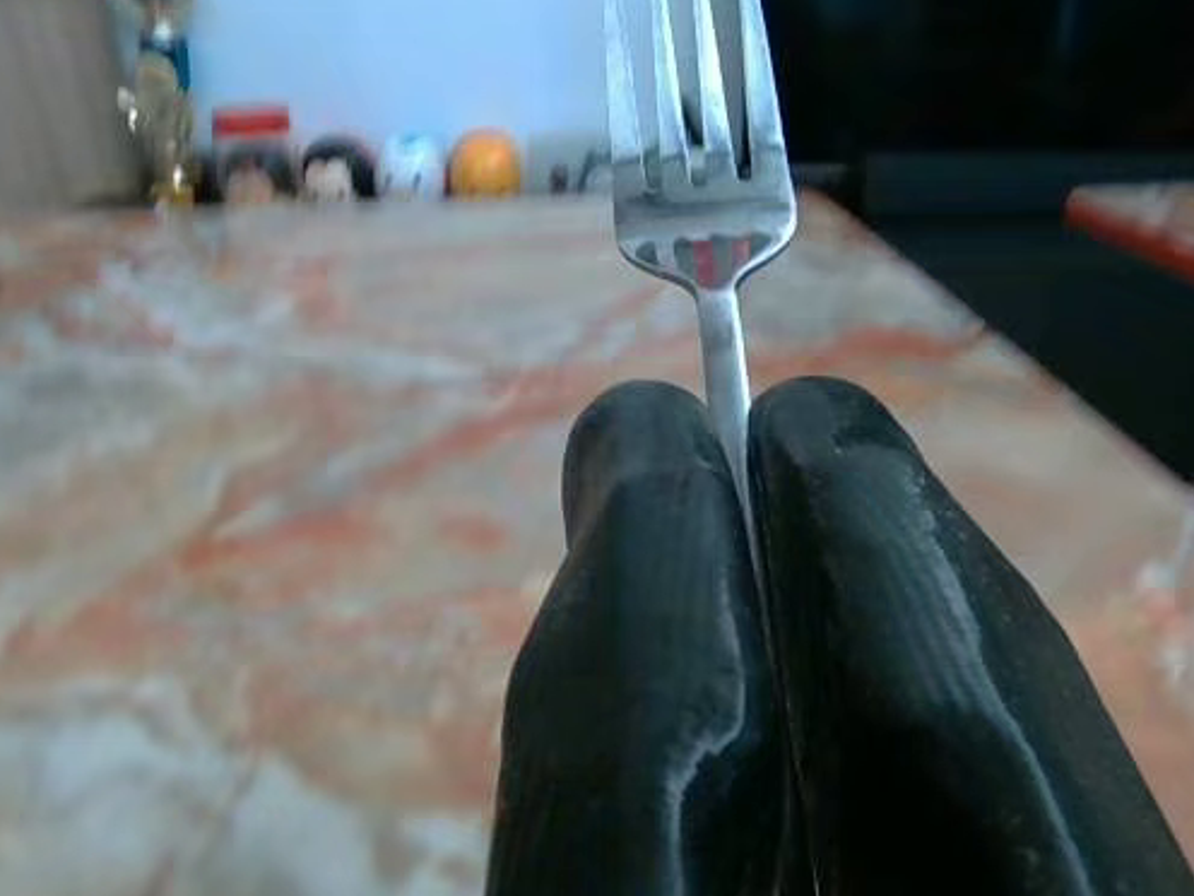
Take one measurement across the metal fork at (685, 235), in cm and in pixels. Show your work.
Real size ≈ 2.3 cm
Edges: (618, 239), (793, 229)
Size in the image = √((793 − 618)² + (239 − 229)²) = 175 px
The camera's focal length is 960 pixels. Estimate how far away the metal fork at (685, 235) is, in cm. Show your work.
Depth = focal length × real size / size in the image = 960 × 2.3 / 175 = 12.6 cm
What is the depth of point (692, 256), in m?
0.123
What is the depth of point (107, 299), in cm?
58.7
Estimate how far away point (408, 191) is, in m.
1.416
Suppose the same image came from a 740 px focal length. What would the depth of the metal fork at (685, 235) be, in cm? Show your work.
Depth = focal length × real size / size in the image = 740 × 2.3 / 175 = 9.7 cm
